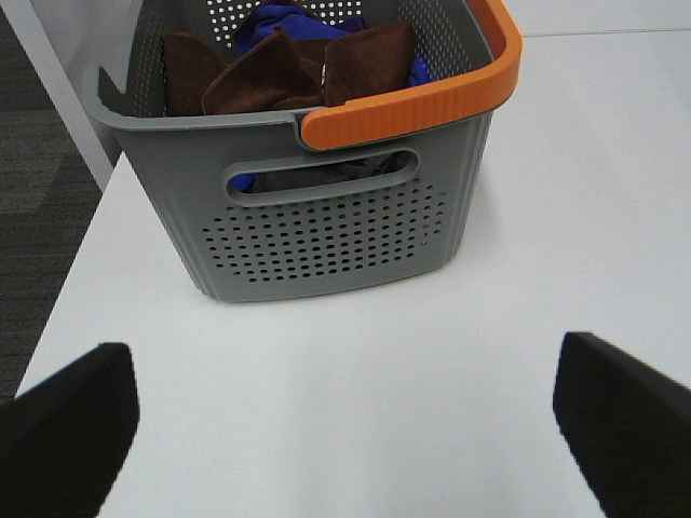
From the camera's point of view, which is nearer: the surface at (275, 406) or the surface at (423, 277)? -> the surface at (275, 406)
From the camera's point of view, which is nearer: the surface at (73, 341) or the surface at (46, 473)? -> the surface at (46, 473)
From the camera's point of view, which is nearer: the dark brown plush towel at (286, 70) or the surface at (268, 165)? -> the surface at (268, 165)
Tell me how far into the scene the surface at (496, 482) sits, measured from the camera. Use meters. Round it. -> 0.34 m
Please report the distance between the lens and the surface at (512, 435). Use meters. Round it. -> 0.36 m
